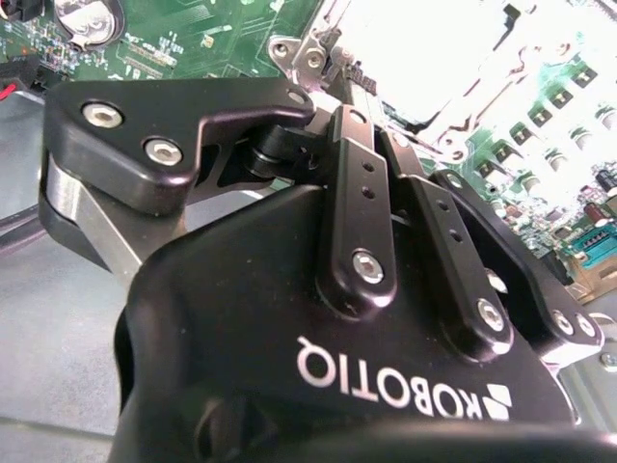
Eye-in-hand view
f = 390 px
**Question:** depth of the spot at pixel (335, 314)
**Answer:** 6.2 cm

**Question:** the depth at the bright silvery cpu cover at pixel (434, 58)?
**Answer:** 14.2 cm

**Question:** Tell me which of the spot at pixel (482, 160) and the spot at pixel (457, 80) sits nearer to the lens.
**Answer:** The spot at pixel (457, 80)

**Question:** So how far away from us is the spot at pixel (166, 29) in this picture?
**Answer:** 14.3 cm

